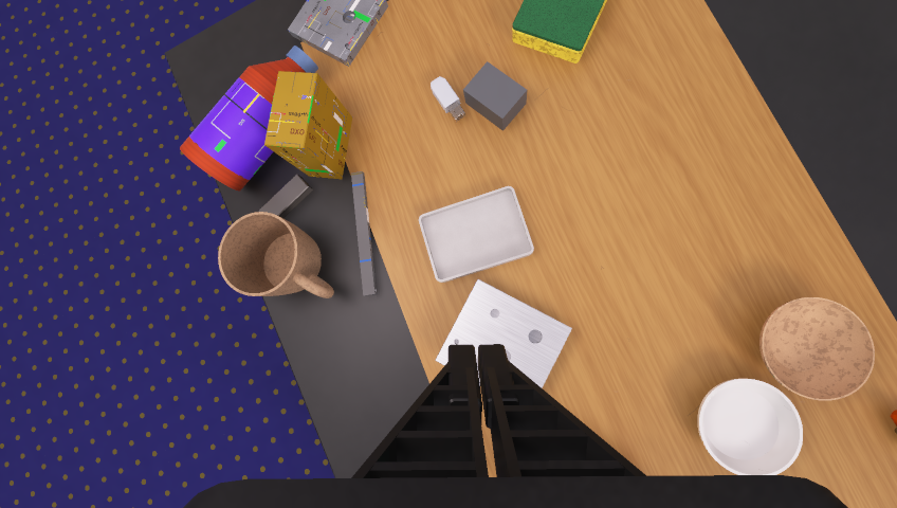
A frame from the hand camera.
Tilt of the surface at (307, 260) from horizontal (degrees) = 86
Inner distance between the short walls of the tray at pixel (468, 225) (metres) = 0.092
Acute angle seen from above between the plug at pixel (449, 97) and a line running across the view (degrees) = 58
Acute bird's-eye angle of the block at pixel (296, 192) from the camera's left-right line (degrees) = 43
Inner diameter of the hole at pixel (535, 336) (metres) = 0.012
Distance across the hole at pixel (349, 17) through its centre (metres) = 0.015
